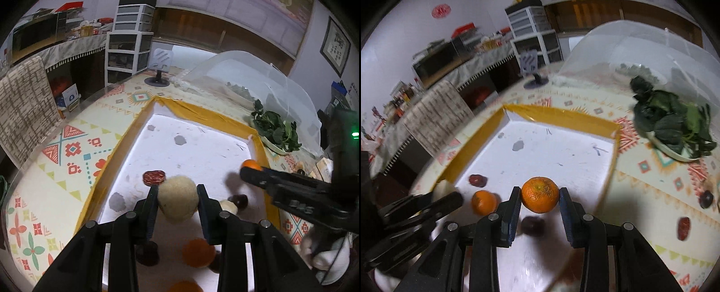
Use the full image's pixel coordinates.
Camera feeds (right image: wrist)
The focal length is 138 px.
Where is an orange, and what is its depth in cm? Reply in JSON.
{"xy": [540, 194], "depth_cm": 10.5}
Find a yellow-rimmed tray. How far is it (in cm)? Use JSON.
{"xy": [558, 118], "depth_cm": 22.4}
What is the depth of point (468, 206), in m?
0.19
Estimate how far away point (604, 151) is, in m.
0.19
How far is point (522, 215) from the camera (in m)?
0.17
